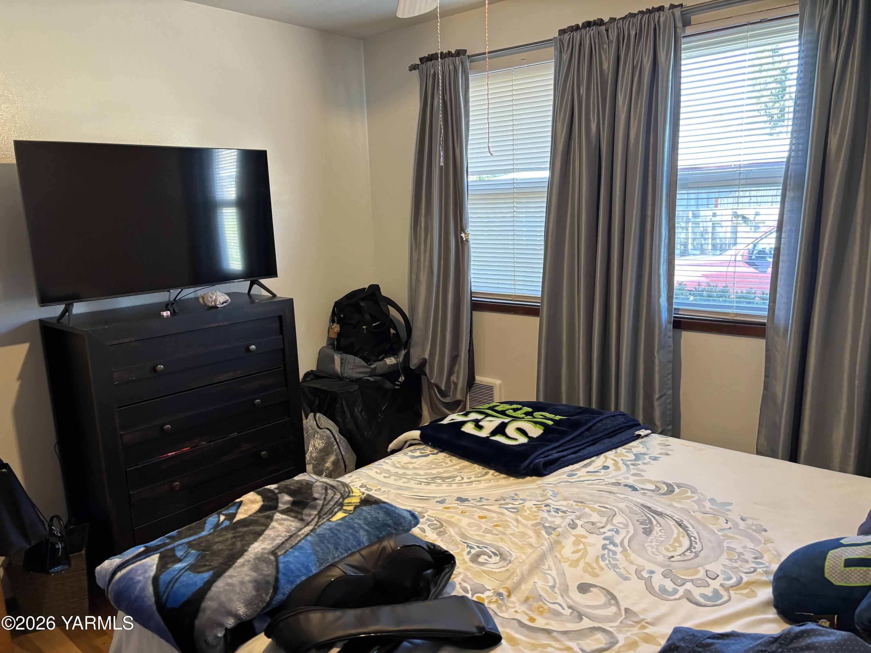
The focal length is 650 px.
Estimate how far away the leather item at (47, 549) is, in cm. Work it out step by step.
Edge pixels: (52, 515), (52, 573)
Actual span ≈ 20.5 cm
Span in pixels = 573 - 515 = 58 px
Depth = focal length × actual span / span in pixels = 650 × 20.5 / 58 = 229.7 cm
